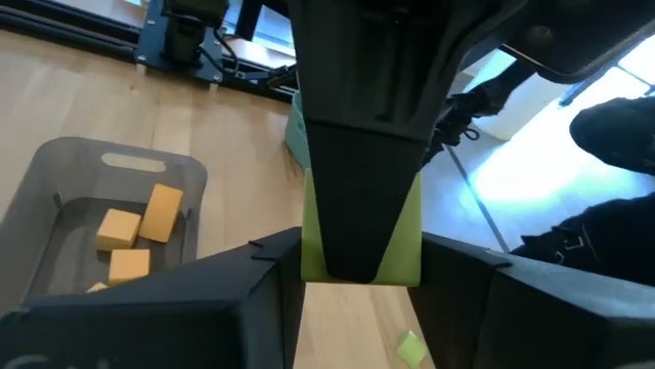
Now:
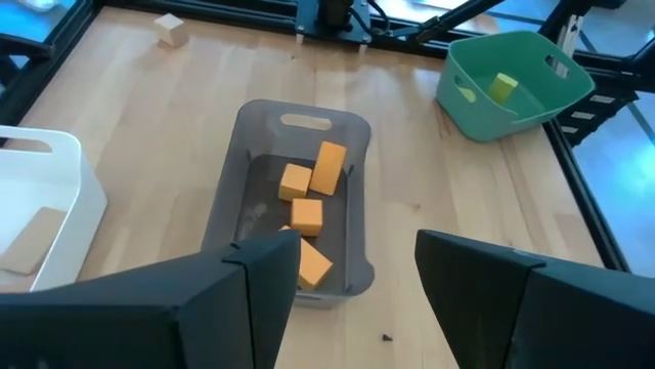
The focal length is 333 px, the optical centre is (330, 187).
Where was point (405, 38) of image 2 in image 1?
[257, 82]
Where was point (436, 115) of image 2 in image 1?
[284, 157]
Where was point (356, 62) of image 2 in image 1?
[206, 99]
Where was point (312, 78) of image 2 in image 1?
[154, 112]
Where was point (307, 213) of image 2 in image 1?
[129, 265]
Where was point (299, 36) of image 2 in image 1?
[140, 66]
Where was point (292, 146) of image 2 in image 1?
[118, 188]
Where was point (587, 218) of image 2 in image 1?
hidden
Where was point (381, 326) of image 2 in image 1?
out of view
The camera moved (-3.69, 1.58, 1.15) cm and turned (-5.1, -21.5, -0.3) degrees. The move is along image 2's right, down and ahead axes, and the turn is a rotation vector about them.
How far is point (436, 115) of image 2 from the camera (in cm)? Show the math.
In image 1: (284, 157)
Lens distortion: small
Corrected for the turn = (284, 157) rotated by (5.1, 21.5, 0.3) degrees = (411, 126)
Parallax in x = 411 - 436 = -25 px
Pixels from centre = 411 - 330 = 81 px
Depth = (focal length * move right - pixels from centre * move ahead) / parallax = (333 * (-3.69) - 81 * 1.15) / (-25) = (-1228.77 - 93.15) / (-25) = -1321.92 / (-25) = 52.9 cm
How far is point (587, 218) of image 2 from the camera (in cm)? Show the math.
In image 1: hidden, so can't triangulate
Estimated depth ≈ 44.9 cm
